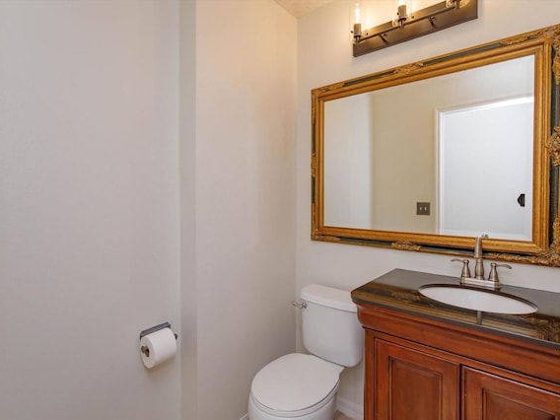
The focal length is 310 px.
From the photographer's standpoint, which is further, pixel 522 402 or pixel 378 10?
pixel 378 10

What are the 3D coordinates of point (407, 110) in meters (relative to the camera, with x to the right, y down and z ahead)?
(0.68, -0.53, 1.61)

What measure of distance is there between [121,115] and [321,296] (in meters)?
1.28

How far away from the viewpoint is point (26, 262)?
112 centimetres

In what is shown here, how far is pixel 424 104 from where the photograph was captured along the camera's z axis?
1552 mm

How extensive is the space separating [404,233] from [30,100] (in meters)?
1.68

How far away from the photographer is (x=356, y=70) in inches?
70.0

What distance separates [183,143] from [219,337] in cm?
98

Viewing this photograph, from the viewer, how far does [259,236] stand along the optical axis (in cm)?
181

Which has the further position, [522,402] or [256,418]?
[256,418]

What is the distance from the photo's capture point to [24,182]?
1108mm

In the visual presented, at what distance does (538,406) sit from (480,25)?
1.52 meters

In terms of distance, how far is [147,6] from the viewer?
4.66 feet

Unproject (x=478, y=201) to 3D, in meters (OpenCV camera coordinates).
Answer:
(0.93, -0.04, 1.40)

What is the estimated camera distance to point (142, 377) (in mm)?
1450

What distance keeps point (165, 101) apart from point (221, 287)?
947 millimetres

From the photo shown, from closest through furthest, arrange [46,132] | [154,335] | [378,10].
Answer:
[46,132], [154,335], [378,10]

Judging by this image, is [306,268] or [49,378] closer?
[49,378]

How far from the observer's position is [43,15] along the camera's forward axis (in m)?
1.13

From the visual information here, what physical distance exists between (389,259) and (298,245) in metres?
0.63

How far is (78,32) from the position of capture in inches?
47.6

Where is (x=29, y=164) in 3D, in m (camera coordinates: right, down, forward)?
(-0.87, -0.16, 1.12)

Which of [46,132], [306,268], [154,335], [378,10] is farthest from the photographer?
[306,268]
